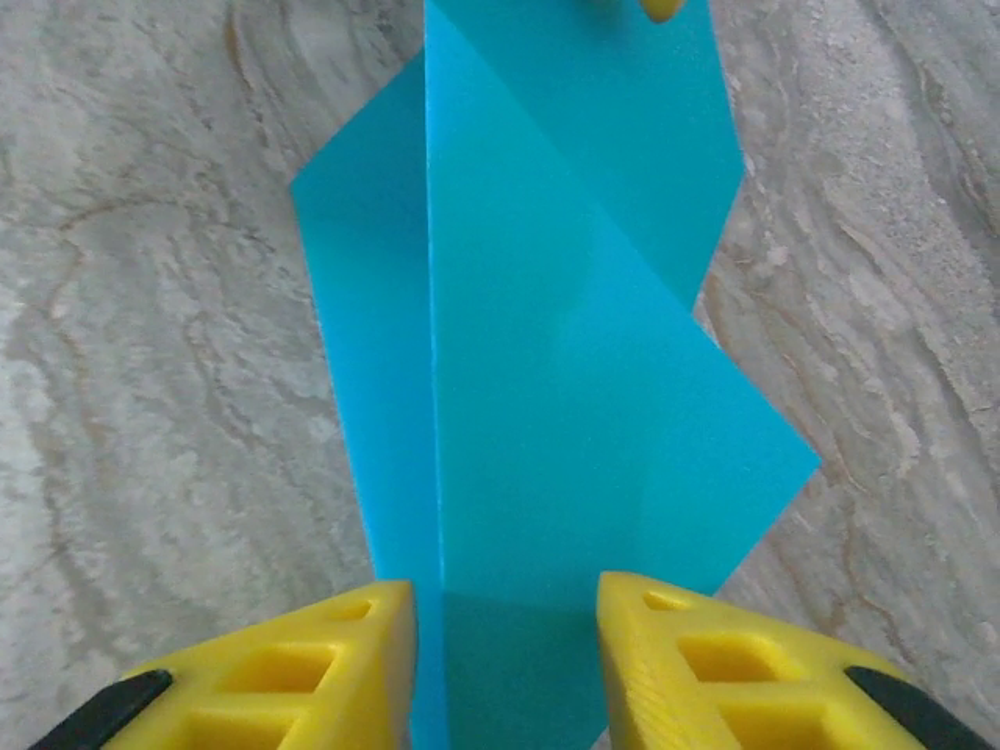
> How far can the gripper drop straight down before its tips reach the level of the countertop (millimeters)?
The tips are 21 mm up.
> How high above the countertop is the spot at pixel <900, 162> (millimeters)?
It's 0 mm up.
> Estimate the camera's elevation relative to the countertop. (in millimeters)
It's 115 mm up.
